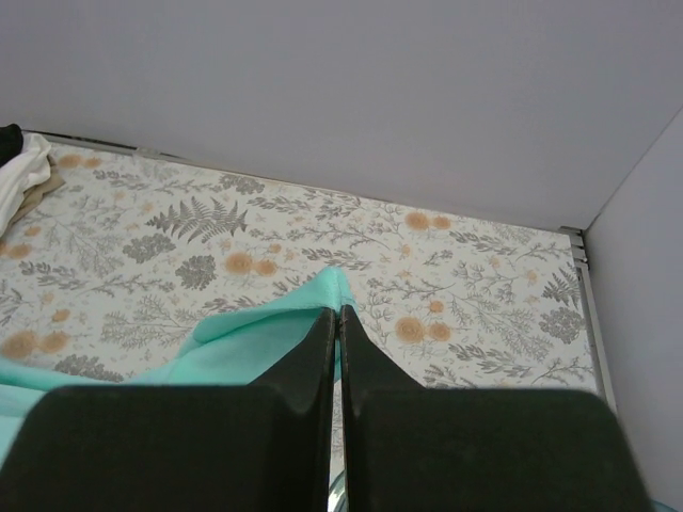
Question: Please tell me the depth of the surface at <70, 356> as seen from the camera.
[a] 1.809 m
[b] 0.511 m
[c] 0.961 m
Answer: b

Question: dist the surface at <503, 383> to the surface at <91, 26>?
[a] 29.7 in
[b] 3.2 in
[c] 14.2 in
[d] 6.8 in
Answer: a

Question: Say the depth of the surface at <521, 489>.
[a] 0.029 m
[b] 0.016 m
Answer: a

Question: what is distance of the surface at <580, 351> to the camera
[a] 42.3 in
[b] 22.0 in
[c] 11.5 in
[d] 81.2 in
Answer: b

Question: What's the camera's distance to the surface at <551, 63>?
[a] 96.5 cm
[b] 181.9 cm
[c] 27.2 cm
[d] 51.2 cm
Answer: d

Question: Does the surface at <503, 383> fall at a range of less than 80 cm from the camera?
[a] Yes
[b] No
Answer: a

